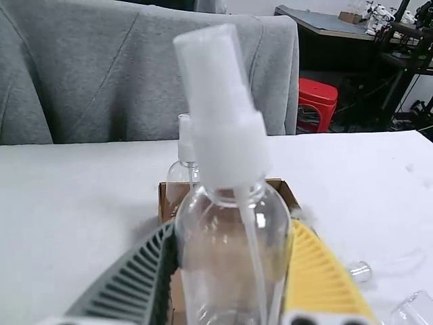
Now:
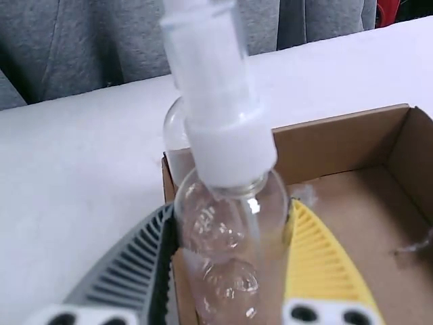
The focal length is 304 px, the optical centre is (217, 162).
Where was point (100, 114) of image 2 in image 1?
[109, 158]
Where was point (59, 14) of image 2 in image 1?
[98, 94]
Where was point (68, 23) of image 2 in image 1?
[101, 99]
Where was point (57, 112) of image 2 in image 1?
[80, 152]
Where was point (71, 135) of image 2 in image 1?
[90, 168]
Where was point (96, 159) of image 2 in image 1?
[106, 185]
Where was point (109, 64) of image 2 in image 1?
[119, 126]
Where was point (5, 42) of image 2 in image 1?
[56, 101]
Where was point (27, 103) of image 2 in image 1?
[53, 140]
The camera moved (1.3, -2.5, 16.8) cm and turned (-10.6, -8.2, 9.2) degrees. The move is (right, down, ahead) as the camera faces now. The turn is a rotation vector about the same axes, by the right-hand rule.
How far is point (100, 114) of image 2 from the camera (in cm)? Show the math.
Match in image 1: (109, 158)
Lens distortion: small
Without the rotation = (109, 158) rotated by (10.6, 8.2, -9.2) degrees = (151, 116)
Disparity in x = 151 − 100 = 51 px
Pixels from centre = 151 − 217 = -66 px
Depth = (focal length × move right − pixels from centre × move ahead) ÷ disparity = (304 × 1.3 − (-66) × 16.8) ÷ 51 = (395.2 − (-1108.8)) ÷ 51 = 1504 ÷ 51 = 29.5 cm
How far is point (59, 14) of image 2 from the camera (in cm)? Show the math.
Match in image 1: (98, 94)
Lens distortion: small
Without the rotation = (98, 94) rotated by (10.6, 8.2, -9.2) degrees = (127, 54)
Disparity in x = 127 − 59 = 68 px
Pixels from centre = 127 − 217 = -90 px
Depth = (focal length × move right − pixels from centre × move ahead) ÷ disparity = (304 × 1.3 − (-90) × 16.8) ÷ 68 = (395.2 − (-1512)) ÷ 68 = 1907.2 ÷ 68 = 28.0 cm
